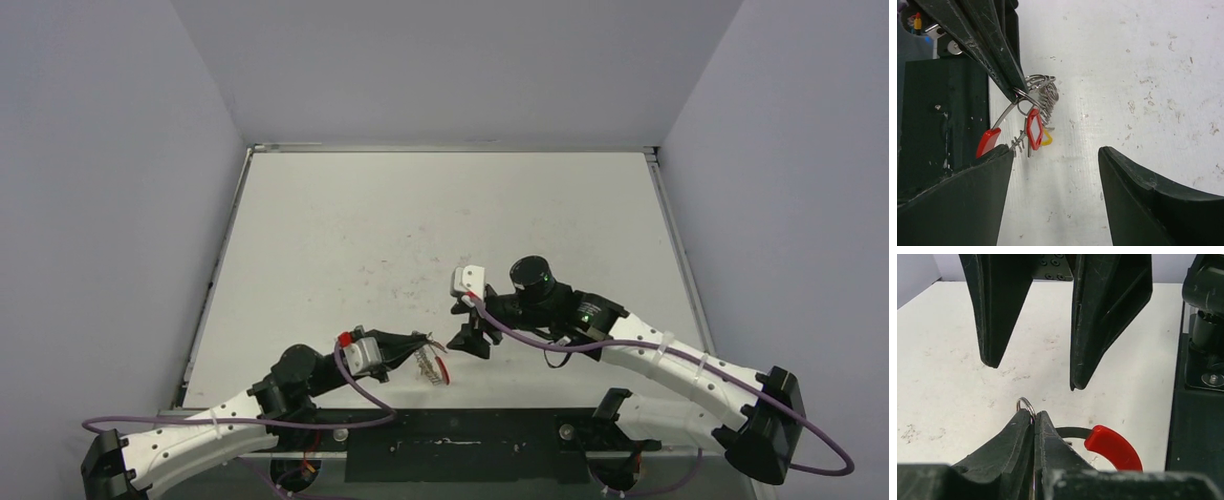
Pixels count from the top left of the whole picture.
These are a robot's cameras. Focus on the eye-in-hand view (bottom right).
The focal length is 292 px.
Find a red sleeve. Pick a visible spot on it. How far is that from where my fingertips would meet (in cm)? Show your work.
Where the fingertips would meet: at (1034, 415), depth ≈ 14.9 cm
Red sleeve: at (1112, 446), depth ≈ 17.0 cm
Ahead = object depth − fingertip depth = 17.0 − 14.9 = 2.1 cm
Right of the fingertips ≈ 4.5 cm
Down from the fingertips ≈ 2.0 cm
Distance = √(ahead² + right² + down²) = √(2.1² + 4.5² + 2.0²) = 5.4 cm
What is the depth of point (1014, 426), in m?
0.115
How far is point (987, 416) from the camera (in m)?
0.430
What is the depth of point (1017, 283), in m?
0.200
